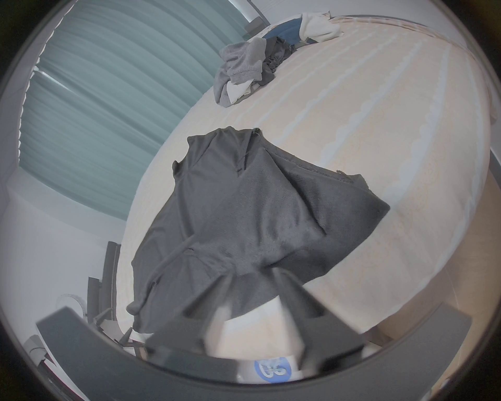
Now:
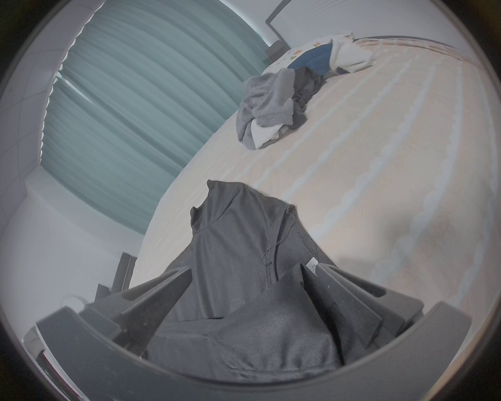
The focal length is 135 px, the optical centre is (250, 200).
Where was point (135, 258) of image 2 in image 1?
[121, 245]
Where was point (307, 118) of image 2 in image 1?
[275, 76]
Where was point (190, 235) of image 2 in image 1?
[173, 185]
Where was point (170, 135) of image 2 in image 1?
[148, 112]
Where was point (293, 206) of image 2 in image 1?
[259, 129]
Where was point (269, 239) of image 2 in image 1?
[240, 154]
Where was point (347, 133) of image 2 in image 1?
[304, 79]
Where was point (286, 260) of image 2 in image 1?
[254, 164]
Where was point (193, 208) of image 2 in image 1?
[175, 162]
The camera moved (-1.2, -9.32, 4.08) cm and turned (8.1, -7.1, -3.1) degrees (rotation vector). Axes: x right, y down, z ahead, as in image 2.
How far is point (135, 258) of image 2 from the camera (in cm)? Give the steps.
In image 1: (121, 245)
Lens distortion: too large to triangulate
Depth by eye ≈ 173.5 cm
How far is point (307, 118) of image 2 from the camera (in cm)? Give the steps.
In image 1: (275, 76)
Lens distortion: too large to triangulate
Depth by eye ≈ 27.0 cm
